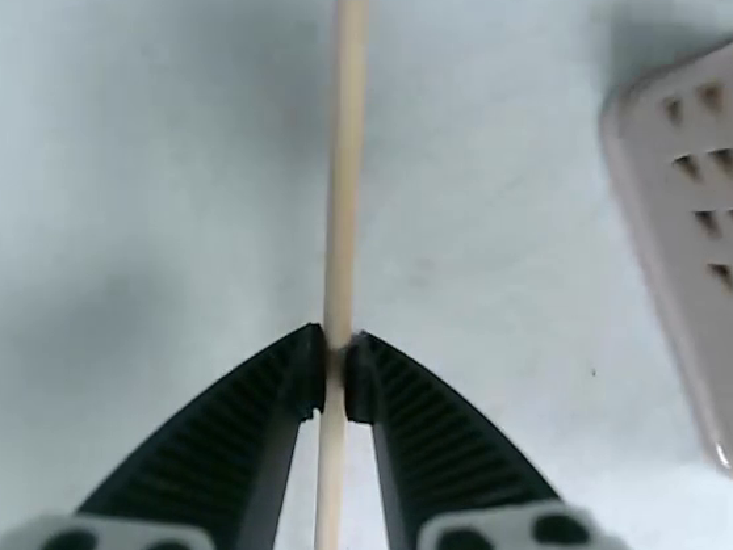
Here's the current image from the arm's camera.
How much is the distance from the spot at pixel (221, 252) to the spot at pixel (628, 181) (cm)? 13.0
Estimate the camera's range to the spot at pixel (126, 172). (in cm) 18.0
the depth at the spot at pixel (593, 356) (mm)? 193
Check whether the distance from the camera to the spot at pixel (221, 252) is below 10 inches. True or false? True.
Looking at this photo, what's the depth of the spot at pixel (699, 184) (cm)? 16.1
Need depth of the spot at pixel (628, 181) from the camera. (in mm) 188
